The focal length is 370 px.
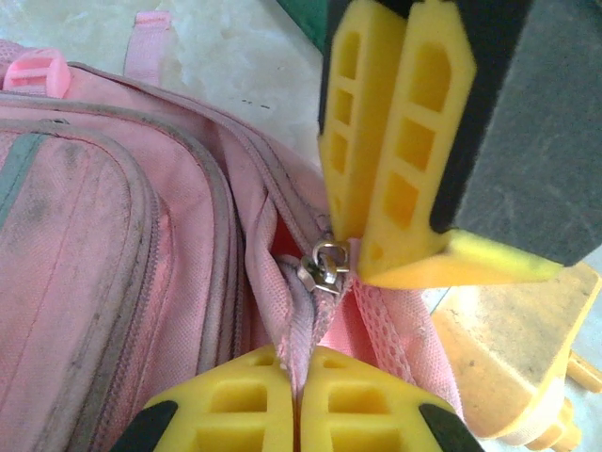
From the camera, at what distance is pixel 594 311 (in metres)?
0.20

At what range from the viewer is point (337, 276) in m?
0.09

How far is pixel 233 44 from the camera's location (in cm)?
28.6

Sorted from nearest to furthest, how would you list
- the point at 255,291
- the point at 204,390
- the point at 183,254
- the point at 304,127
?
1. the point at 204,390
2. the point at 255,291
3. the point at 183,254
4. the point at 304,127

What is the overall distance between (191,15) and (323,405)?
326 millimetres

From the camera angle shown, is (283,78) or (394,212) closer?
(394,212)

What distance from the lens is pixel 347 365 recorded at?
79 millimetres

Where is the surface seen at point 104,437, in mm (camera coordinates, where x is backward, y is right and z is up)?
(-89, -46, -51)

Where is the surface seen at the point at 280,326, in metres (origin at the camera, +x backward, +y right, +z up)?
(-0.080, -0.003, -0.021)

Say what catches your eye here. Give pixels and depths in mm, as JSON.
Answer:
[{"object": "metal zipper slider", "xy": [324, 266], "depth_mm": 89}, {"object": "pink fabric lip", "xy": [293, 320], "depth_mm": 81}]

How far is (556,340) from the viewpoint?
144 mm

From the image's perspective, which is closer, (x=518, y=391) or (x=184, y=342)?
(x=184, y=342)

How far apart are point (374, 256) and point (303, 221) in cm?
2.8

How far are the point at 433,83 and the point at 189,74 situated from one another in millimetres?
246

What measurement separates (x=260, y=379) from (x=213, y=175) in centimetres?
7.7

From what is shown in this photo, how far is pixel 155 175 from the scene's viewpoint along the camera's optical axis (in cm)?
13.5

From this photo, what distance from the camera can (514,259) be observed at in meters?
0.06

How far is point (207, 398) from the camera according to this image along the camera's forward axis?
0.218 feet
